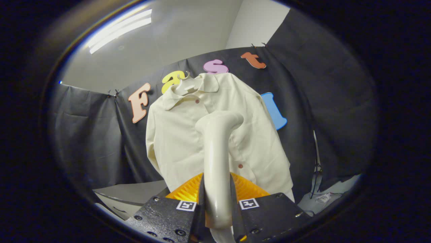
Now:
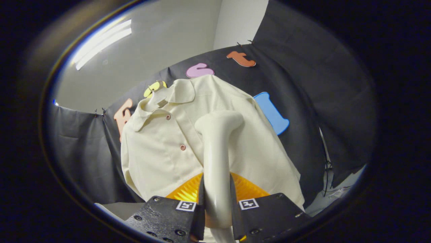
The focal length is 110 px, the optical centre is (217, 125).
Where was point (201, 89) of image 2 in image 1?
[223, 83]
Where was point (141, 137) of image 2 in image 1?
[172, 115]
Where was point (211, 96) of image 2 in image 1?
[230, 90]
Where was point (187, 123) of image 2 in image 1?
[212, 107]
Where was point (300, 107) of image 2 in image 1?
[298, 109]
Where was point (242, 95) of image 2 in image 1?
[253, 92]
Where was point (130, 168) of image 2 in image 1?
[155, 142]
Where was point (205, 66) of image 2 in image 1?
[221, 62]
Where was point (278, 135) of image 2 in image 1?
[278, 133]
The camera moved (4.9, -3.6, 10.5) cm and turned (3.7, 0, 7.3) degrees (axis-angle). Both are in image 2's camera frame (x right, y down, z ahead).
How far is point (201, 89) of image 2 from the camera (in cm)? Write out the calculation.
Same point in image 1: (223, 83)
Lens distortion: too large to triangulate
Depth ~ 31.2 cm
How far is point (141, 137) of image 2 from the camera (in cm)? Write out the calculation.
Same point in image 1: (172, 115)
Lens distortion: too large to triangulate
Depth ~ 25.6 cm
